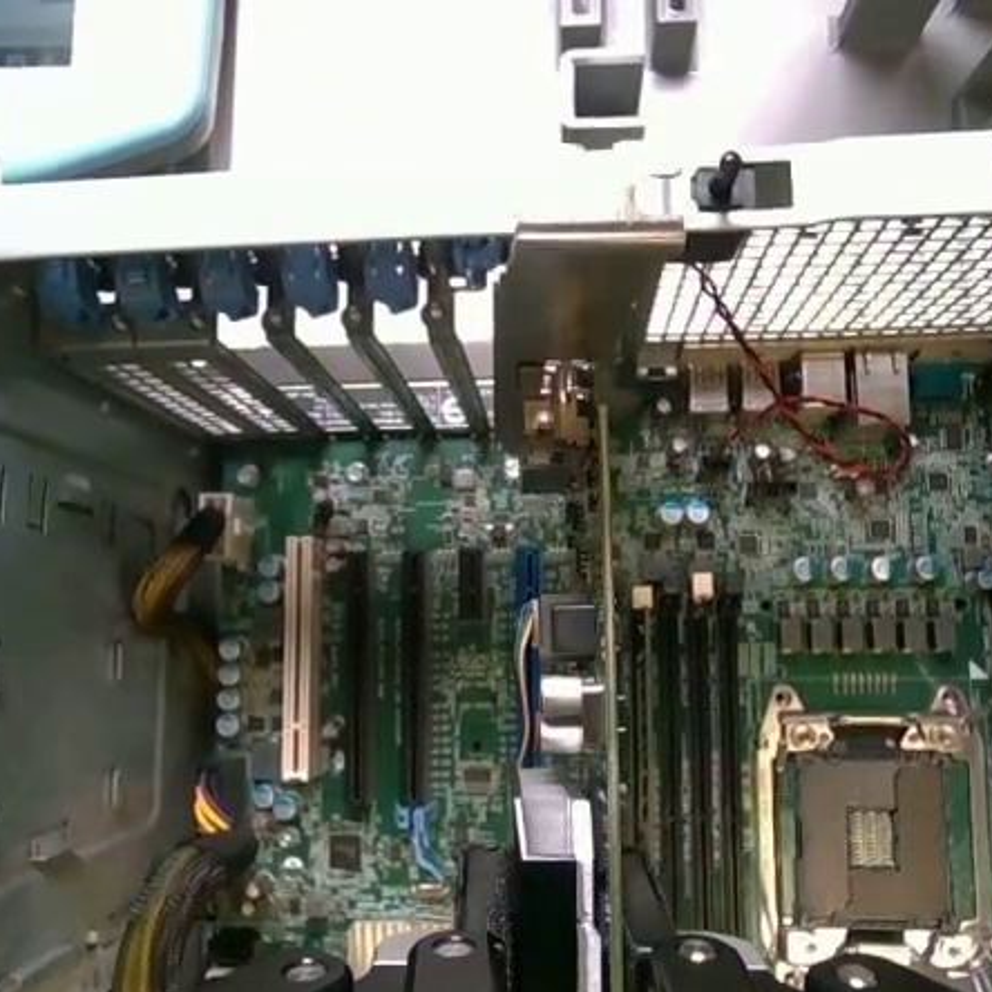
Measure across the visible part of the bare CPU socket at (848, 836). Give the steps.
Physical size ≈ 7.4 cm
Opposite edges: (765, 836), (986, 836)
Apparent size = 986 − 765 = 221 px
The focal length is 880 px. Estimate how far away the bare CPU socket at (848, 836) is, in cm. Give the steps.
Distance from the camera = focal length × physical size ÷ apparent size = 880 × 7.4 ÷ 221 = 29.5 cm
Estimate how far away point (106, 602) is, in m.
0.263
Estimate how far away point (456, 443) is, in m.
0.328
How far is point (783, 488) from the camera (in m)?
0.305
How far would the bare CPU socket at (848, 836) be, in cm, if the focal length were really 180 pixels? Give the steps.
Distance from the camera = focal length × physical size ÷ apparent size = 180 × 7.4 ÷ 221 = 6.0 cm
